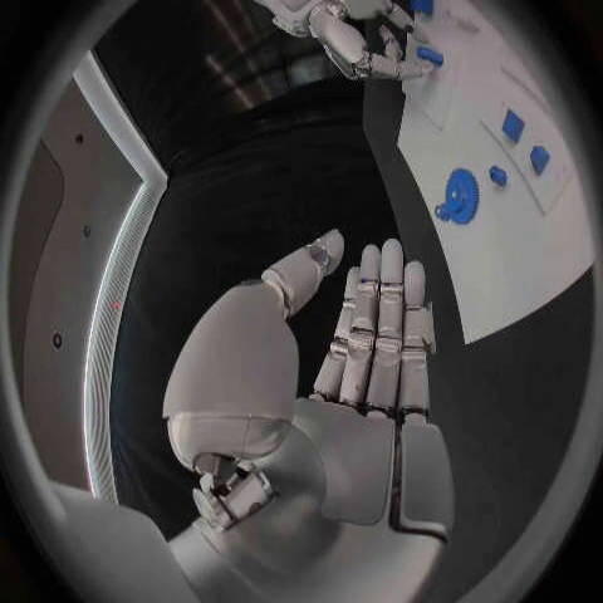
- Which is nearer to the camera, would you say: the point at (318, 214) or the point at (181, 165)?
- the point at (318, 214)
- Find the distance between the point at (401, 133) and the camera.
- 0.288 m
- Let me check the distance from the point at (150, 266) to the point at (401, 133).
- 1.420 m
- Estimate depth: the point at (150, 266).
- 0.891 m
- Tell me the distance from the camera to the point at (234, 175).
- 0.908 m
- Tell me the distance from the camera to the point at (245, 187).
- 0.847 m
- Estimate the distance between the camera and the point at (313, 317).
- 0.593 m
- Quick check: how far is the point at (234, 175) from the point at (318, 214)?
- 0.625 m
